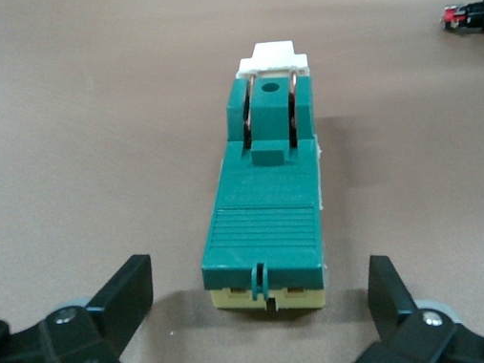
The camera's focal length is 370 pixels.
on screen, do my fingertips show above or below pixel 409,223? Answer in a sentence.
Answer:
In the photo, the fingertips are below pixel 409,223.
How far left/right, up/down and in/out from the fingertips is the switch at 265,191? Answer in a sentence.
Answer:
The gripper-frame move from the fingertips to the switch at 265,191 is 0.3 cm right, 4.1 cm up and 0.6 cm back.
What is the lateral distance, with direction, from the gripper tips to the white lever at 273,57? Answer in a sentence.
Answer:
Compared with the fingertips, the white lever at 273,57 sits off to the side by 0.5 cm right.
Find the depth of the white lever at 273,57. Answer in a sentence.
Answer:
From the lens, the white lever at 273,57 is about 20.8 cm away.
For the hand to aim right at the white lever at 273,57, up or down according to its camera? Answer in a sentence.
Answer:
Aiming the end effector at the white lever at 273,57 requires, in the camera image, a move up.
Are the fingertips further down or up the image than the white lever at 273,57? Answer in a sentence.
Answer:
The fingertips are further down in the image.
